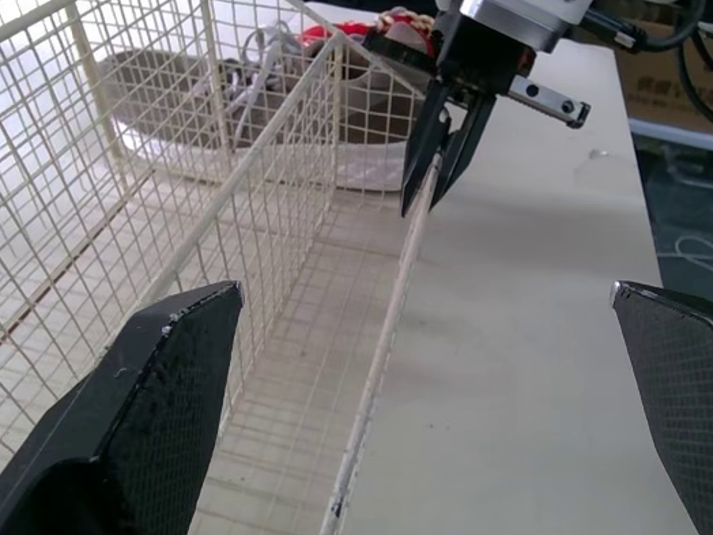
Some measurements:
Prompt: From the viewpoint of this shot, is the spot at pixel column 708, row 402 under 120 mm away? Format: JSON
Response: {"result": true}

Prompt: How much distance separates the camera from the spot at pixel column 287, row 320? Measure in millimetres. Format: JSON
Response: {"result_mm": 319}

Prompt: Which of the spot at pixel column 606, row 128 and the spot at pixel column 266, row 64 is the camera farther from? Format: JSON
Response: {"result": "spot at pixel column 606, row 128"}

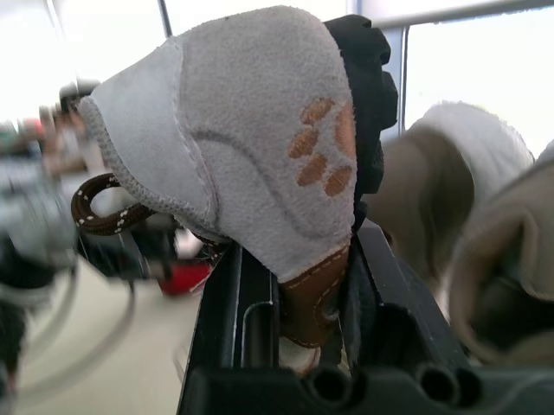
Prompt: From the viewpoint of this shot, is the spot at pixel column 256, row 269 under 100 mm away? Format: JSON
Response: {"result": true}

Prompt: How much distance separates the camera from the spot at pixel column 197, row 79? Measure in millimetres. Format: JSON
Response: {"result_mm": 61}

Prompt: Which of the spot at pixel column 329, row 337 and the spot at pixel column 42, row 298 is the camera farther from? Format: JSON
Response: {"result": "spot at pixel column 42, row 298"}

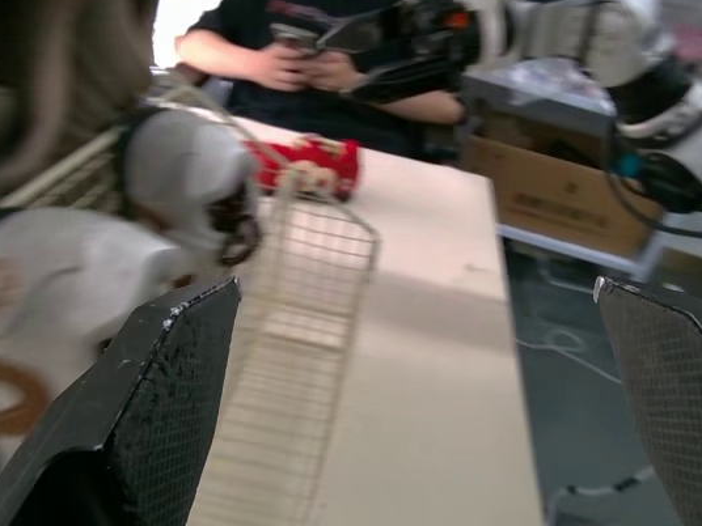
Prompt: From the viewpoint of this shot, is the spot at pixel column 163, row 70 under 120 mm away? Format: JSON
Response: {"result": false}

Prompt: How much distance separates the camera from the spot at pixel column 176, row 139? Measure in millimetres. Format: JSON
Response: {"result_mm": 239}

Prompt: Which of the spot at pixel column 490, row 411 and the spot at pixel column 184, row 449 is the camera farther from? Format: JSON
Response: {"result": "spot at pixel column 490, row 411"}

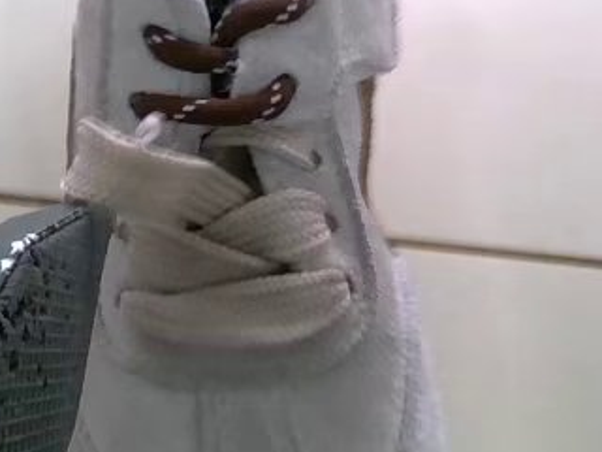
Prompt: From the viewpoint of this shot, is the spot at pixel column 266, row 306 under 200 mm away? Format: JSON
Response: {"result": true}

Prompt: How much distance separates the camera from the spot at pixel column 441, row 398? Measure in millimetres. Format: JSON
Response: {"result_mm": 164}

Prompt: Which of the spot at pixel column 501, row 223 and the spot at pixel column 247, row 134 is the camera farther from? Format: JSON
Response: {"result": "spot at pixel column 501, row 223"}

